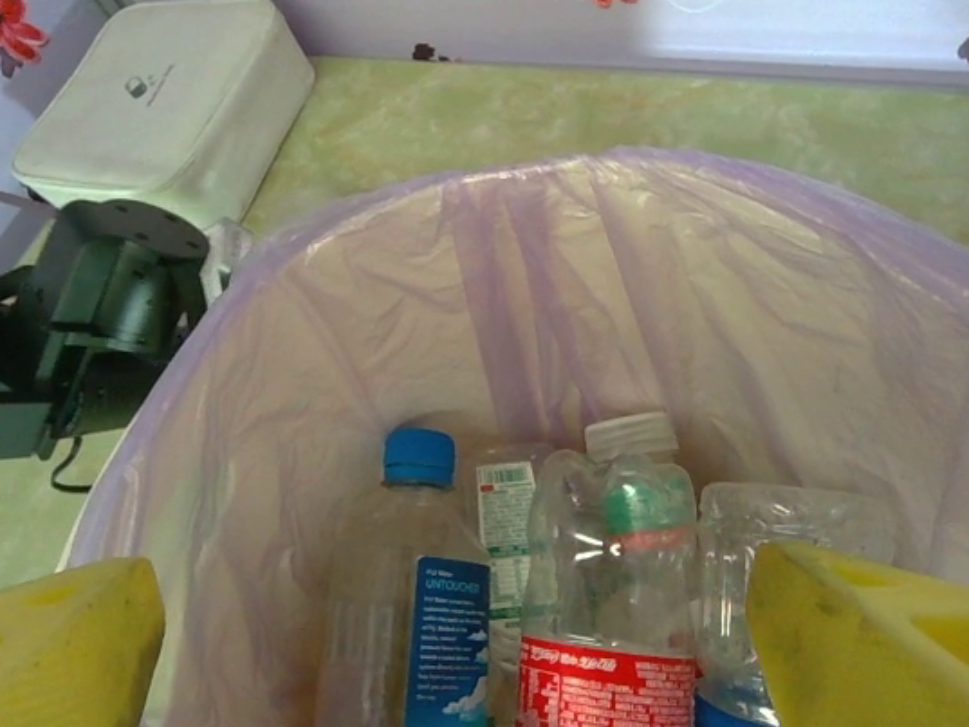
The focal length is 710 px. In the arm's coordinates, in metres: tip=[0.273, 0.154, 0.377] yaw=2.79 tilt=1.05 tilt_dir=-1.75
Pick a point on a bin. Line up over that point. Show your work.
Bin: at (868, 282)
Spot straight below the gripper: (602, 695)
Error right in the picture ~ 0.092 m
Error up in the picture ~ 0.087 m
Picture right, in the arm's axes = (cos(yaw), sin(yaw)) = (cos(2.79), sin(2.79)) = (-0.939, 0.344)
Picture up, in the arm's axes = (-sin(yaw), cos(yaw)) = (-0.344, -0.939)
Move = error right * picture right + error up * picture up = 0.092 * (-0.939, 0.344) + 0.087 * (-0.344, -0.939) = (-0.116, -0.050) m
New position = tip + move = (0.273, 0.154) + (-0.116, -0.050) = (0.157, 0.104) m
Distance to move = sqrt((-0.116)**2 + (-0.050)**2) = 0.126 m
Already lined up (within 0.02 m)? 0.126 >= 0.02, so no
